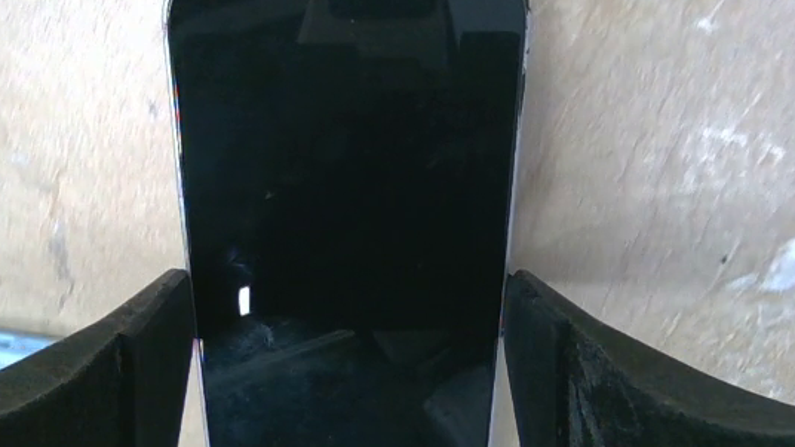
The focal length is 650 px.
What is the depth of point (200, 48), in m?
0.13
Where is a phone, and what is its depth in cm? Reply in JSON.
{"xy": [349, 177], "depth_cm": 13.4}
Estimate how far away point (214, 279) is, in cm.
14.3
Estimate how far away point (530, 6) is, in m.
0.13
